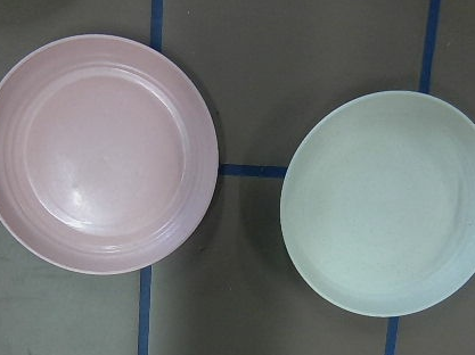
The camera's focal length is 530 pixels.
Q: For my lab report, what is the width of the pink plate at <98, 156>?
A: 205 mm.
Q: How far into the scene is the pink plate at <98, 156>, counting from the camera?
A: 472 mm.
